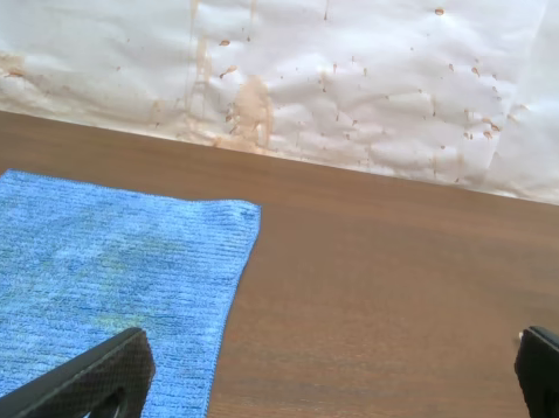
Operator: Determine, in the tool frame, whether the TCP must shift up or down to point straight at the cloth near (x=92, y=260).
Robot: The gripper should go down.
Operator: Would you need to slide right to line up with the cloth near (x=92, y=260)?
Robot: No.
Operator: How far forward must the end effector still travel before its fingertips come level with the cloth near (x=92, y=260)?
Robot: 0.197 meters more.
